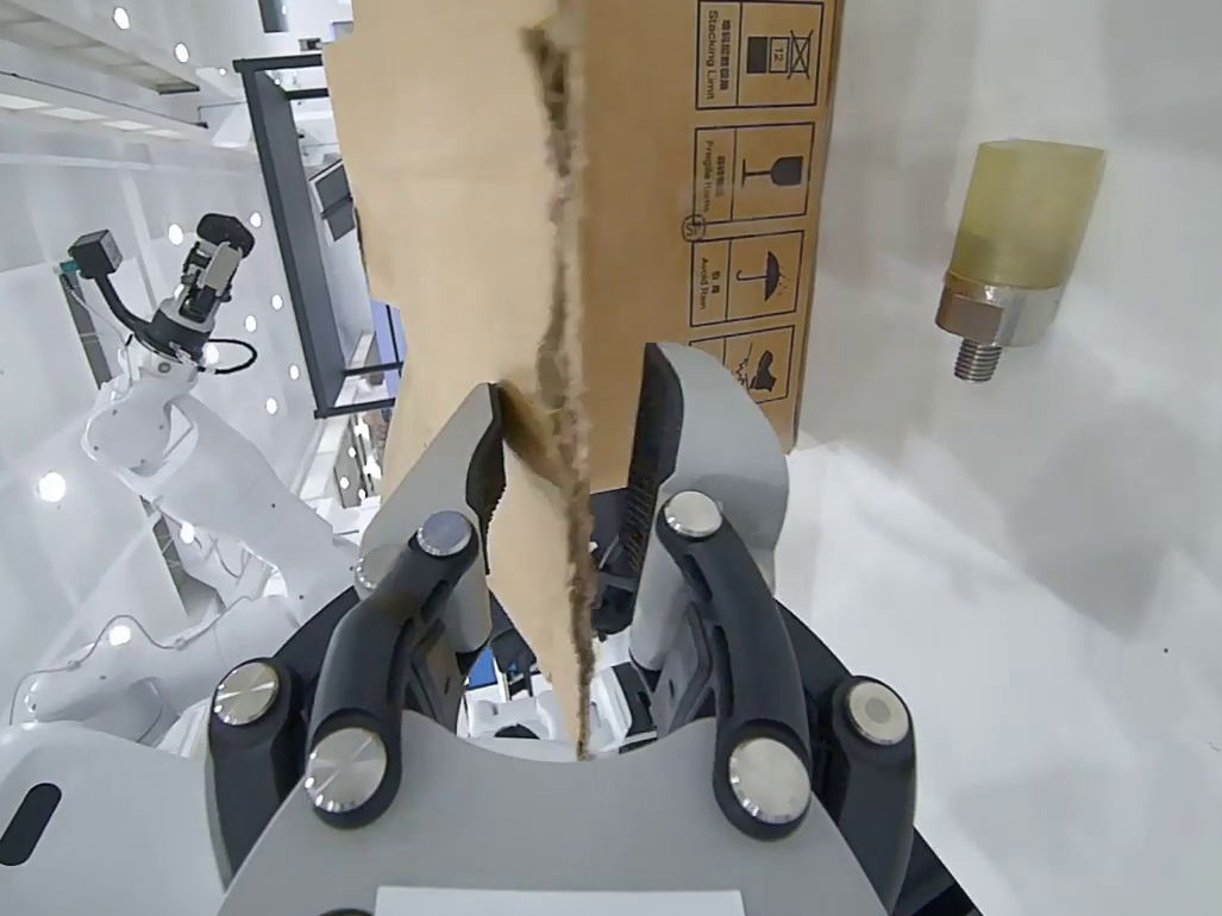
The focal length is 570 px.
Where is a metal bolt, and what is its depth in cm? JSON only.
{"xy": [1021, 239], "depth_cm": 12.4}
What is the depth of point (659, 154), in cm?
18.4
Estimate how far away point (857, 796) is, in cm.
6.1
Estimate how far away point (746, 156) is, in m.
0.19
